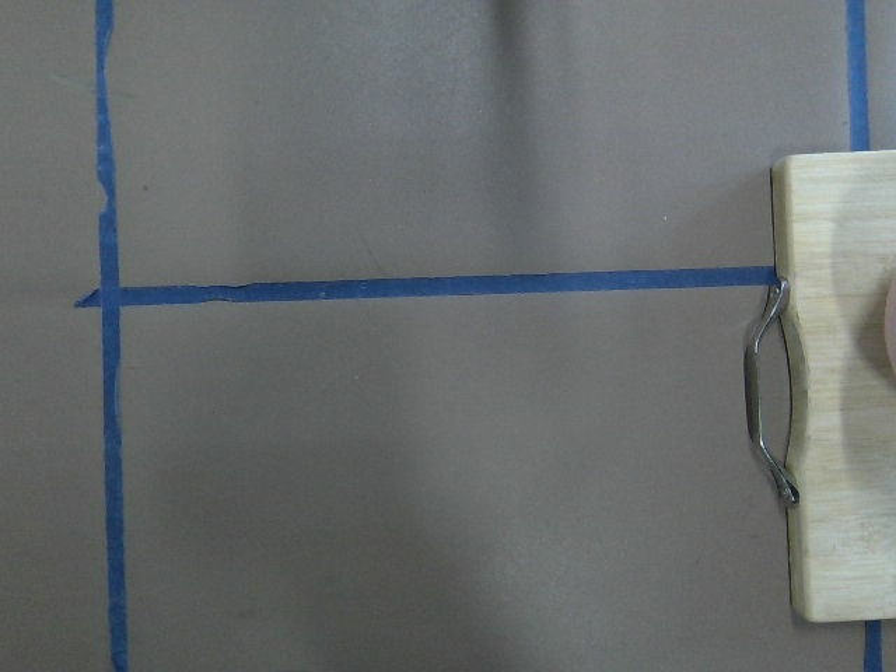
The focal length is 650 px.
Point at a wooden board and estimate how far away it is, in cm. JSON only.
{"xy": [835, 199], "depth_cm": 32.8}
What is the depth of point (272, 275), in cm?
34.6
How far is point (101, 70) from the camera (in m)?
0.346
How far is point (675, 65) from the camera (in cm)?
34.5
